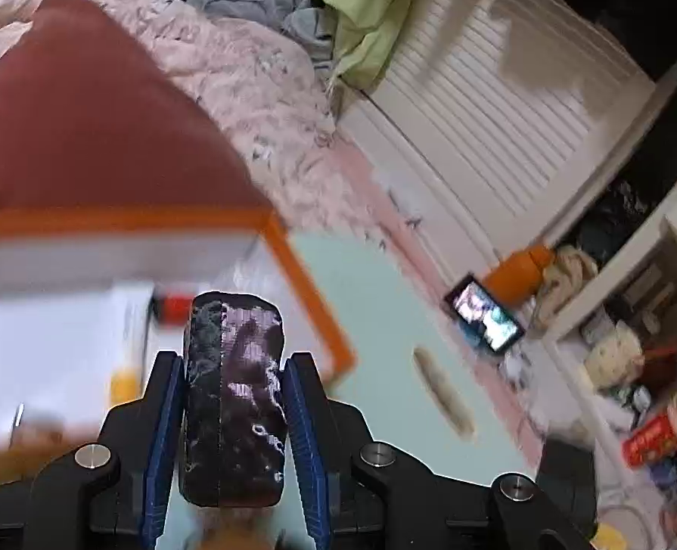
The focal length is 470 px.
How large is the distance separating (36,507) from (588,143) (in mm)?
883

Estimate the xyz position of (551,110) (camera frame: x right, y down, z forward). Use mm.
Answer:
(419, -294, 776)

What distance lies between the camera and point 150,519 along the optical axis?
66 millimetres

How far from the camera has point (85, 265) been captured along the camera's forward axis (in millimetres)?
254

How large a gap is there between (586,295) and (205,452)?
0.81 meters

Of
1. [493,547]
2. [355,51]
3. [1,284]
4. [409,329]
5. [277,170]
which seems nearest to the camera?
[493,547]

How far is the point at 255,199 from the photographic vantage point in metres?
0.39

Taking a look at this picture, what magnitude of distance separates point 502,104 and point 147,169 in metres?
0.77

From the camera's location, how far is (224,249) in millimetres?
308

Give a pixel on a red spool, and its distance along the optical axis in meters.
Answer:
(174, 312), 0.302 meters

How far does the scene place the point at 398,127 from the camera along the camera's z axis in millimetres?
1087

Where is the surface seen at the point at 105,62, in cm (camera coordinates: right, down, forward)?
(-19.6, -18.8, 33.7)

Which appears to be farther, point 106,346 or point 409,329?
point 409,329

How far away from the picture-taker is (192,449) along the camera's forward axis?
4.15 inches

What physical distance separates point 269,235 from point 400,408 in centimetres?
17.0

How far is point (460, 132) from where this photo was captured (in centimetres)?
95.2

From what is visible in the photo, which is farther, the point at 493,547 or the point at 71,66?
the point at 71,66

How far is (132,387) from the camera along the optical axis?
0.826ft

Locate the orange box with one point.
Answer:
[308, 294]

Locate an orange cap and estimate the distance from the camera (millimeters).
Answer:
(125, 388), 249 millimeters
